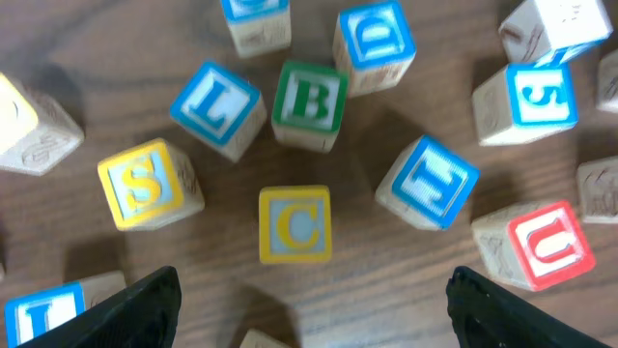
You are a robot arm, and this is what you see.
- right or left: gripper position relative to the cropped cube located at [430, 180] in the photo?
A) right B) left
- B) left
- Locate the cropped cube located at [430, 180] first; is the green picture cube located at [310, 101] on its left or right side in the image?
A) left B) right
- A) left
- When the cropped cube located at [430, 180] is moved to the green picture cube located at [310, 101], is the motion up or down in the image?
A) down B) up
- B) up
